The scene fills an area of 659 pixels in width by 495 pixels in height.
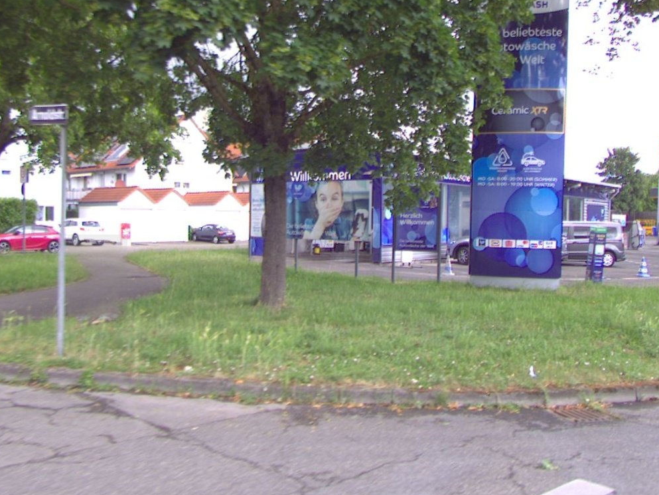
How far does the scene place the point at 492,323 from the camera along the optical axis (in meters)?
9.25

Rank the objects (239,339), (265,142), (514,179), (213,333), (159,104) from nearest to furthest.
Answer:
(213,333)
(239,339)
(265,142)
(159,104)
(514,179)

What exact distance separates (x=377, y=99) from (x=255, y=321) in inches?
168

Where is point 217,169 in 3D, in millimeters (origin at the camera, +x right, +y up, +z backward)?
(-1626, 1080, -9442)

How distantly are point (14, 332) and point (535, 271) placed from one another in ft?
37.7

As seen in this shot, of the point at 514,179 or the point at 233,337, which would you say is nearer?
the point at 233,337

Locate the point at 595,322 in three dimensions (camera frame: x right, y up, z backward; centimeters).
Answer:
(376, -102, -966)

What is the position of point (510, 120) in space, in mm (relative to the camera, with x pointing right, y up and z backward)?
(4163, 2823, -15514)

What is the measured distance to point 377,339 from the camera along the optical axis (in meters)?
7.89

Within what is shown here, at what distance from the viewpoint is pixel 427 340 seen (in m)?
7.80

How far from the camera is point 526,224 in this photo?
51.0ft

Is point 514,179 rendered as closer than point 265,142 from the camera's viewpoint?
No

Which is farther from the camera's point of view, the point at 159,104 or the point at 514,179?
the point at 514,179

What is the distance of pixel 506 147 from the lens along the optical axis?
51.0 ft

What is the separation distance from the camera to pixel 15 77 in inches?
366

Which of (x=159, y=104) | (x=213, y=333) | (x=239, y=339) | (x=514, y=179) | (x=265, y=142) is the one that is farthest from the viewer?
(x=514, y=179)

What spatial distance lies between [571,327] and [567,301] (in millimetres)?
3566

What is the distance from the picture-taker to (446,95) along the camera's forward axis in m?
8.14

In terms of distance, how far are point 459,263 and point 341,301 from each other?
1417 centimetres

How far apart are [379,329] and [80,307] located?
4214 millimetres

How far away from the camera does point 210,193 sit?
52147mm

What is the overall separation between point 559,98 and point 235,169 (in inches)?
354

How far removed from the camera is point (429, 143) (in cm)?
1118
